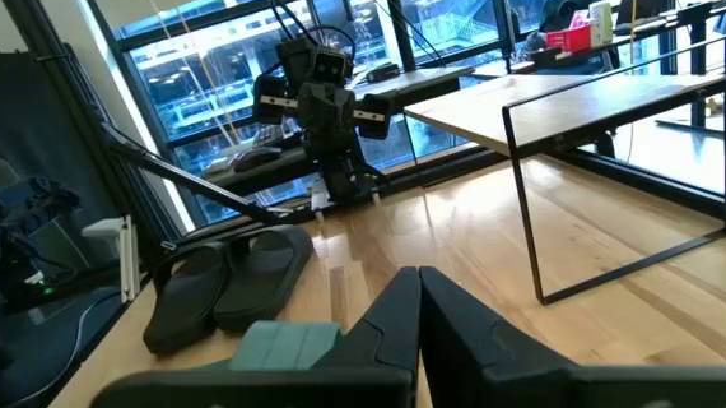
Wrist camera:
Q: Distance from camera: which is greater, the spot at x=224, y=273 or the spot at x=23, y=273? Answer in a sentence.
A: The spot at x=23, y=273 lies farther out.
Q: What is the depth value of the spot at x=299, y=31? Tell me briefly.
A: 63.6 centimetres from the camera.
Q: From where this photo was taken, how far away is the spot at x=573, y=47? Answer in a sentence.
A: The spot at x=573, y=47 sits about 233.2 centimetres away.
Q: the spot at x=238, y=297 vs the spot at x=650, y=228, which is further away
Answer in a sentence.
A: It would be the spot at x=238, y=297.
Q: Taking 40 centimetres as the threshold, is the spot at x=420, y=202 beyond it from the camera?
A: Yes
